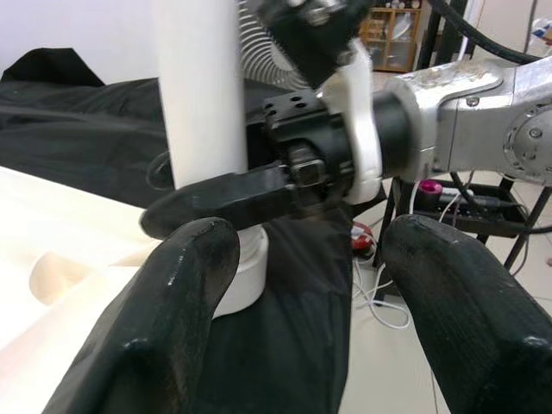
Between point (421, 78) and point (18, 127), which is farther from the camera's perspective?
point (18, 127)

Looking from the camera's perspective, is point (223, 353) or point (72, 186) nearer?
point (223, 353)

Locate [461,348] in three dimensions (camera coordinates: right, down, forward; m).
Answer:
(0.033, 0.026, 0.065)

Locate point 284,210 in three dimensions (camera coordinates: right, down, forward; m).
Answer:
(0.001, 0.002, 0.158)

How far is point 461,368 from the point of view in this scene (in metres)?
0.07

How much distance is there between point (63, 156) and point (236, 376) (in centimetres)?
28.9

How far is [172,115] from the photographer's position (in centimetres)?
15.4

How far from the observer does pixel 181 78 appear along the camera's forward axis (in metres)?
0.14

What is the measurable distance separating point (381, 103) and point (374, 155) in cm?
3.1

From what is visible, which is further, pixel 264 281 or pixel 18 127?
pixel 18 127

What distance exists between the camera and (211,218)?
97 mm

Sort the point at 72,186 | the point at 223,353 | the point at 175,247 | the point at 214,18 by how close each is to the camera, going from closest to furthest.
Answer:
the point at 175,247, the point at 214,18, the point at 223,353, the point at 72,186

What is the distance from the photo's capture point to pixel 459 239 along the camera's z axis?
0.245ft

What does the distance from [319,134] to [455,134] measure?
7.1 cm

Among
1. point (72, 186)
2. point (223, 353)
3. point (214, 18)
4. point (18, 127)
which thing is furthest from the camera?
point (18, 127)

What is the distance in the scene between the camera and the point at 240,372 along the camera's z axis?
0.566 ft

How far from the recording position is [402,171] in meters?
0.19

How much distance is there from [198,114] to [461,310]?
0.12m

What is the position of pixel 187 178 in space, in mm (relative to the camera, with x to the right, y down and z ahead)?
(-43, -13, 163)

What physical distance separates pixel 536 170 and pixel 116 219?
24.2 centimetres

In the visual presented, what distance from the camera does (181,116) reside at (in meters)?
0.15

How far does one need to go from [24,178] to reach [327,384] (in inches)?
9.51

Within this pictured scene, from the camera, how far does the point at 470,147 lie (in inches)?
7.09
